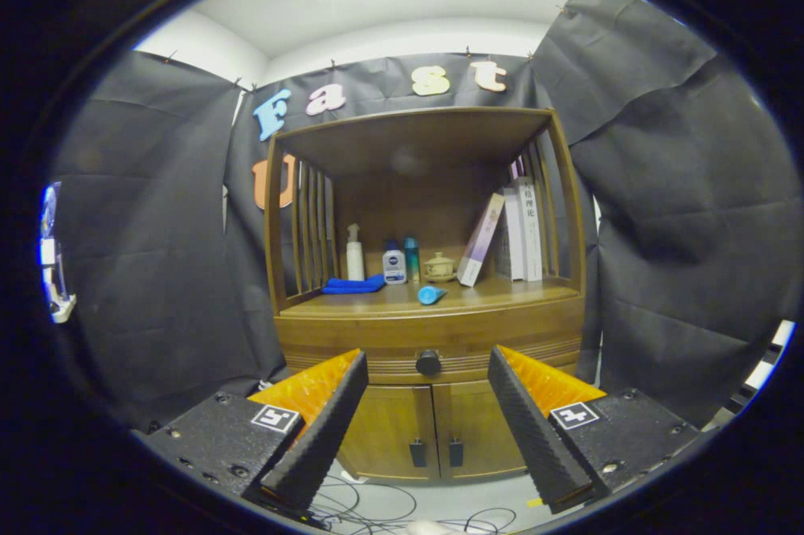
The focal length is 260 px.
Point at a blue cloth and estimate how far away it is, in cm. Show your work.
Pixel: (340, 287)
Edges: (322, 288), (384, 282)
Size in the image = sqrt((384 - 322)^2 + (288 - 282)^2) = 62 px
Actual size ≈ 15.4 cm
Depth = focal length * actual size / size in the image = 260 * 15.4 / 62 = 64.6 cm
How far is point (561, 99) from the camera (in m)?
0.986
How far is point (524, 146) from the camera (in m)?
0.574
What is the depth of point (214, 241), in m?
0.932
